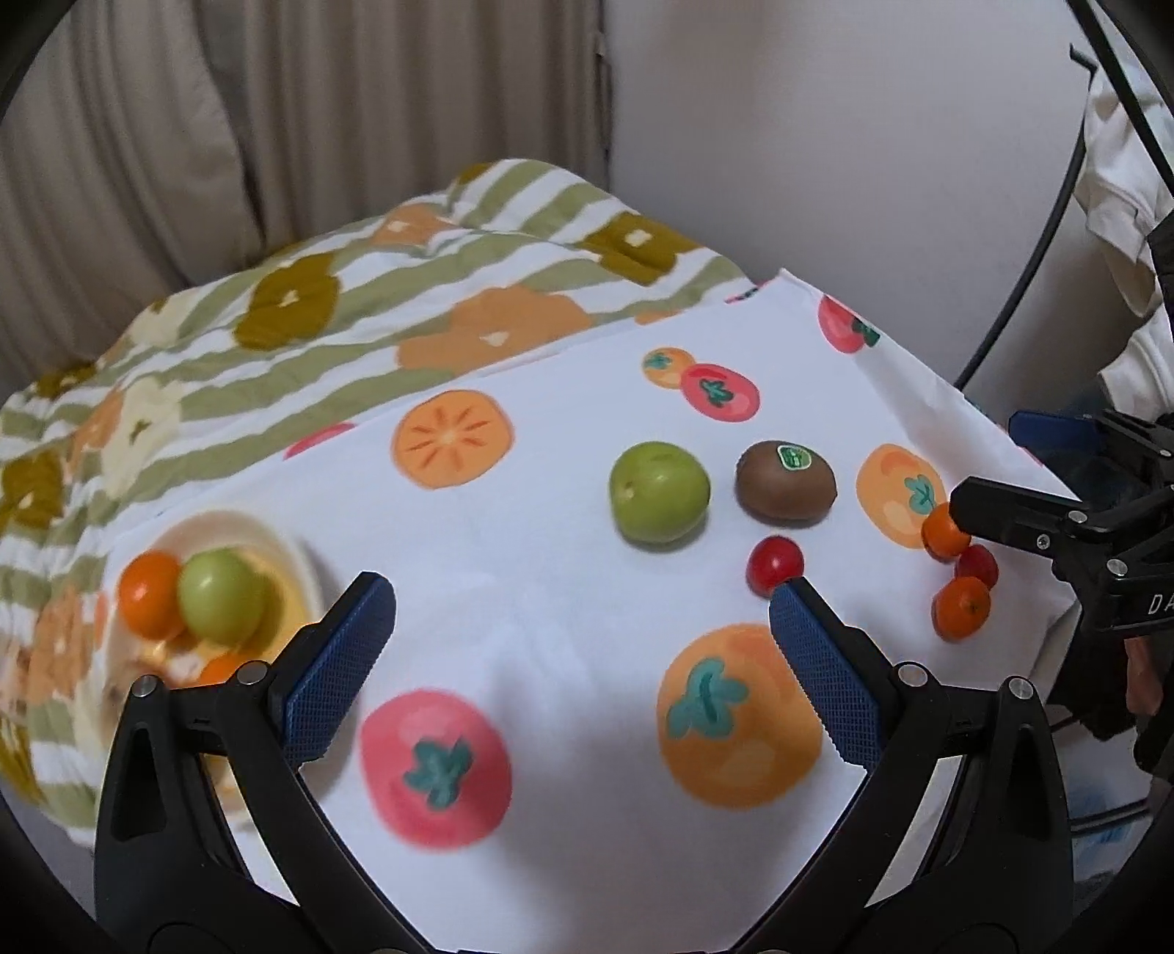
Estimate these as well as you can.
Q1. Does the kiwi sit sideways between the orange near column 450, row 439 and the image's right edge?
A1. Yes.

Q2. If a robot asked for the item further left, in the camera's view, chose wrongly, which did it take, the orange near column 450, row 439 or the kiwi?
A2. The kiwi.

